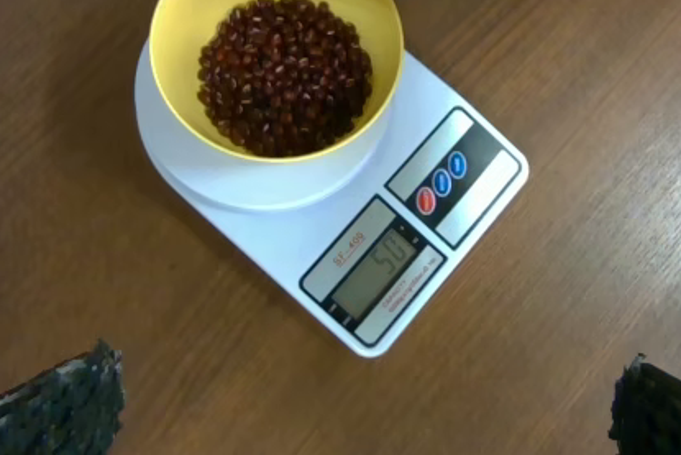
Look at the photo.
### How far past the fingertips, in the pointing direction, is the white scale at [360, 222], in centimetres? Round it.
The remaining forward travel before the fingers are even with the white scale at [360, 222] is 20 cm.

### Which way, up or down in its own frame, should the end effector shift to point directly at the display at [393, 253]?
In the end effector's frame, the vertical direction toward the display at [393, 253] is down.

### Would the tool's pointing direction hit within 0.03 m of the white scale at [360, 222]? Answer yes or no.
no

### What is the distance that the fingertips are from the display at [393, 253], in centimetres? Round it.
The distance separating the display at [393, 253] from the fingertips is 21 cm.

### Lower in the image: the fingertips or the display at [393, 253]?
In the image, the fingertips appear lower than the display at [393, 253].

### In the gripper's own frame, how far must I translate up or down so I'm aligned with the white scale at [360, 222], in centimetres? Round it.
In gripper coordinates, the vertical correction needed to align with the white scale at [360, 222] is 7 cm down.

